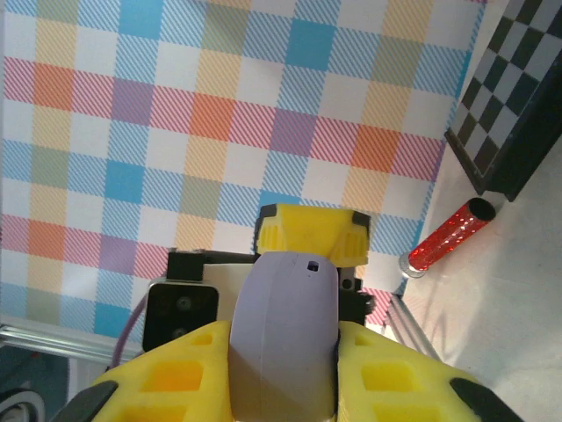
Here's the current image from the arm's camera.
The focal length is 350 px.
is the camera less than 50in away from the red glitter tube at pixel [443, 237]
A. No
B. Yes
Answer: B.
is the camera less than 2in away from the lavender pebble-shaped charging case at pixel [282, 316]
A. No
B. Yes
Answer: A.
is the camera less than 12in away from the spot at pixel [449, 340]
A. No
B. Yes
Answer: A.
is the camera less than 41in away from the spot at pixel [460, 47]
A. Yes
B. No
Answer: A.
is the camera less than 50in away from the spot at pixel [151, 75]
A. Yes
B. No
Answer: A.
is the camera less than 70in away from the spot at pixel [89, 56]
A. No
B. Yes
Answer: B.
